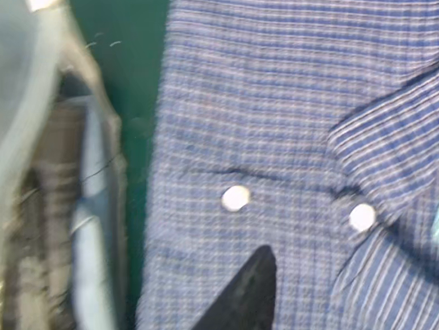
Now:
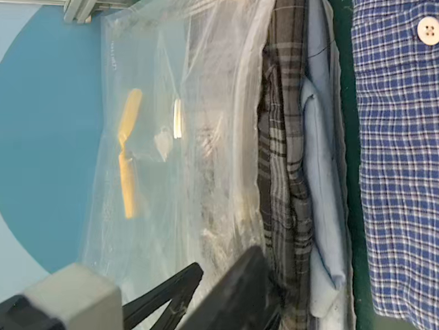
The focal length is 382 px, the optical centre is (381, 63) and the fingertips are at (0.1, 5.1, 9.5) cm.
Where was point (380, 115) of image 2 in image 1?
[176, 255]
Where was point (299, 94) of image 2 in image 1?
[69, 219]
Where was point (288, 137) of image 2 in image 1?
[52, 269]
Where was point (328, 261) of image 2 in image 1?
out of view
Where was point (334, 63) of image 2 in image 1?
[117, 176]
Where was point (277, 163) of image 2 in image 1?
[31, 299]
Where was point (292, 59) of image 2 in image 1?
[63, 182]
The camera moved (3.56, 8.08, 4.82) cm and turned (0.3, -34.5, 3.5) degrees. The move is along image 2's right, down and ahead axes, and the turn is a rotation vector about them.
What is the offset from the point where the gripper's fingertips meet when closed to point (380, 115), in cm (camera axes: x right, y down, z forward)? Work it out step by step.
Match in image 1: (176, 255)
Lens distortion: small, but non-square pixels can throw off triangulation
Estimated depth ≈ 21.2 cm
Right of the camera ≈ 0.0 cm
Down from the camera ≈ 2.7 cm
Offset = (right, down, depth) - fingertips = (0.0, 2.7, 21.2) - (0.1, 5.1, 9.5) = (-0.1, -2.4, 11.7) cm
Between the fingers? no
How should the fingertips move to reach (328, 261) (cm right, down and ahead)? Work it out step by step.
Match in image 1: out of view, so can't triangulate
Estimated depth ≈ 25.1 cm
Right of the camera ≈ -3.5 cm
Down from the camera ≈ 12.1 cm
Offset = (right, down, depth) - fingertips = (-3.5, 12.1, 25.1) - (0.1, 5.1, 9.5) = (-3.6, 7.0, 15.6) cm
Between the fingers? no
